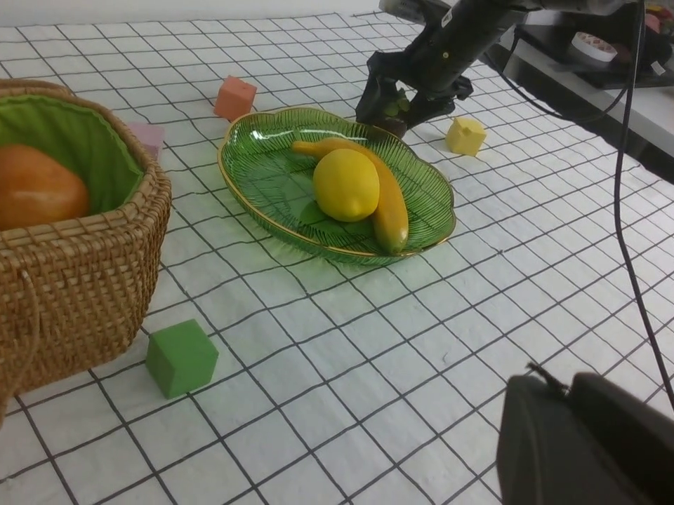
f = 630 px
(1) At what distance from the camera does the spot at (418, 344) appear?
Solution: 566mm.
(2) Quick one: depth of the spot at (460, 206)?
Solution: 772mm.
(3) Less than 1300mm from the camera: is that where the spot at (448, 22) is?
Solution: Yep.
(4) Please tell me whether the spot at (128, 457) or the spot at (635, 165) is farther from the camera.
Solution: The spot at (635, 165).
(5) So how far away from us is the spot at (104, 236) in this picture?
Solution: 369mm.
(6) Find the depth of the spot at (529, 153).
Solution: 950mm.
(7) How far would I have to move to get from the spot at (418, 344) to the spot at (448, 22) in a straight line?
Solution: 339mm.
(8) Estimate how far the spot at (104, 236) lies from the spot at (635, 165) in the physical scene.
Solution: 918mm.
